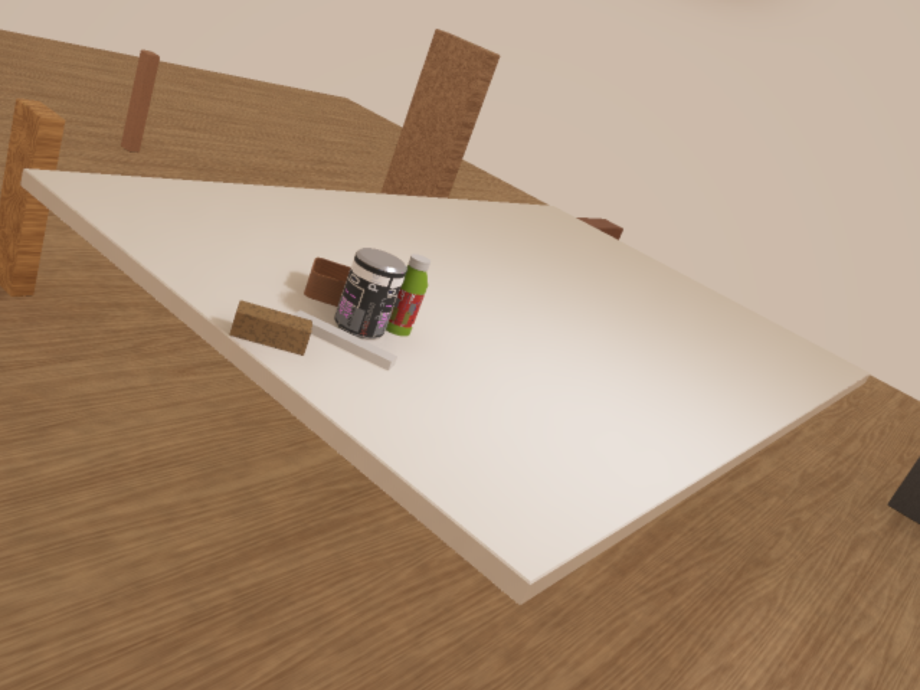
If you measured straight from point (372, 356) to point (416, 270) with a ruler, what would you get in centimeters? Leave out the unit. 15.9
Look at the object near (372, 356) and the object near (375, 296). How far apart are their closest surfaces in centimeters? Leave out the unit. 2.6
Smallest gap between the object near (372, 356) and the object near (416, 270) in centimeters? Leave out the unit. 9.6
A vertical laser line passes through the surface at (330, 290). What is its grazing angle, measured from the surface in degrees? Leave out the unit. 0
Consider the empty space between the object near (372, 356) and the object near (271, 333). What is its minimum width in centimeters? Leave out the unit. 3.4
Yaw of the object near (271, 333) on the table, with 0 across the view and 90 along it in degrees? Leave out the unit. 7
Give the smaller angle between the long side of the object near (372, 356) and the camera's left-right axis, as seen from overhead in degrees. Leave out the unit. 17
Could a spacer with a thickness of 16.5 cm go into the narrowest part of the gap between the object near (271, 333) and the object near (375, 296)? No.
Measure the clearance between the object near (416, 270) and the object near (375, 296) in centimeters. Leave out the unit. 0.7
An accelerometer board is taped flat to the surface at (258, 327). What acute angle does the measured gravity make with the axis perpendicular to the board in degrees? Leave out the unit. 90
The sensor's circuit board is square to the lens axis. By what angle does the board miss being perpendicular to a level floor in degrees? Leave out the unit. 21
